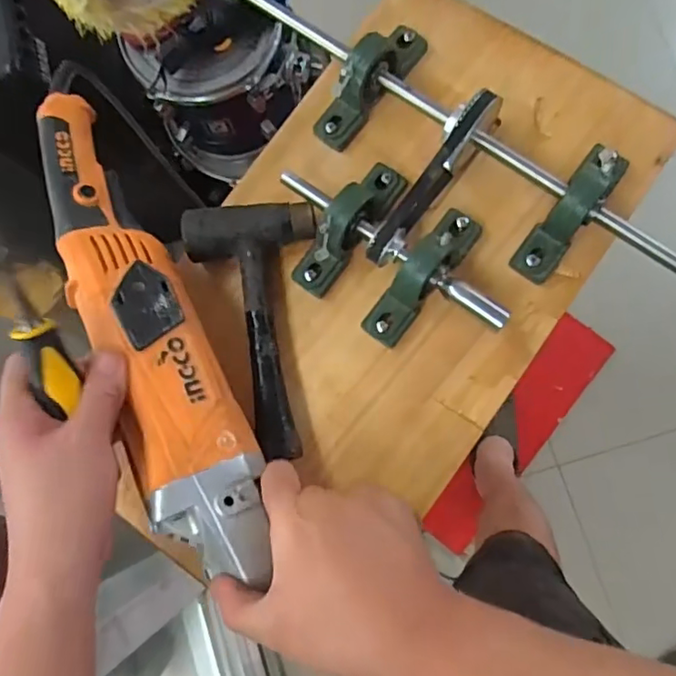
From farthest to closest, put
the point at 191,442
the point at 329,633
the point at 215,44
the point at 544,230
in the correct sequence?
the point at 215,44 > the point at 544,230 > the point at 191,442 > the point at 329,633

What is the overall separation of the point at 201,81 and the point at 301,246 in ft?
2.017

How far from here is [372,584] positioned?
0.310m

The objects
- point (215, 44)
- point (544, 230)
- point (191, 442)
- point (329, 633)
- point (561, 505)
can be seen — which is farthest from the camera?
point (561, 505)

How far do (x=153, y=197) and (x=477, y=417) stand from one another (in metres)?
0.924

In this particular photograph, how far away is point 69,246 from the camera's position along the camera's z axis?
1.393 ft

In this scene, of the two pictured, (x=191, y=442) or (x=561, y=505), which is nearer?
(x=191, y=442)

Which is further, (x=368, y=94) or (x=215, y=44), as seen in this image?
(x=215, y=44)

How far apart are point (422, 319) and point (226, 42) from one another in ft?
2.283

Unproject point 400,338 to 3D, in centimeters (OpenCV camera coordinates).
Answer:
(5.0, 0.0, 46.1)

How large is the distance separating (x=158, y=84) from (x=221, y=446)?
76.1cm

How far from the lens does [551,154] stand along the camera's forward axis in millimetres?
479

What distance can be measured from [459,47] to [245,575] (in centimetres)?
45.7

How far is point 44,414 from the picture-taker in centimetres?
35.8

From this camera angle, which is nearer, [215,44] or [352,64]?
[352,64]

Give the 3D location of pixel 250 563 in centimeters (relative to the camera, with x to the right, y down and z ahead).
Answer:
(-5.5, 14.2, 36.3)

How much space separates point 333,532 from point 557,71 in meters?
0.421

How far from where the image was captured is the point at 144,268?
1.375ft

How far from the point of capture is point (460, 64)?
1.643 ft

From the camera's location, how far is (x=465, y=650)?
291 millimetres

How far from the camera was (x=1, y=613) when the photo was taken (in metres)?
0.325

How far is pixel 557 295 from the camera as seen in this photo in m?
0.460

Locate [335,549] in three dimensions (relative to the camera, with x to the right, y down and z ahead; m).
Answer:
(-0.001, 0.117, 0.319)
